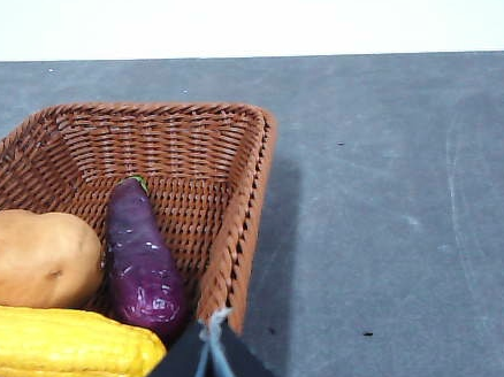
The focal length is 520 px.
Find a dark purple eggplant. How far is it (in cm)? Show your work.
Position in the image: (144, 269)
Endpoints: (107, 278), (171, 251)
Size in pixels = sqrt((171 - 107)**2 + (278 - 251)**2) = 69 px
Physical size ~ 3.5 cm
Depth = focal length * physical size / size in pixels = 520 * 3.5 / 69 = 26.4 cm
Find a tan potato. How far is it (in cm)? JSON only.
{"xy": [8, 256], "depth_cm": 24.9}
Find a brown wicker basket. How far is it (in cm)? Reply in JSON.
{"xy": [185, 153], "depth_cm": 41.1}
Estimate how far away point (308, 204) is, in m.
0.400
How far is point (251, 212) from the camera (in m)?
0.280
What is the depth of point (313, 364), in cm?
27.2
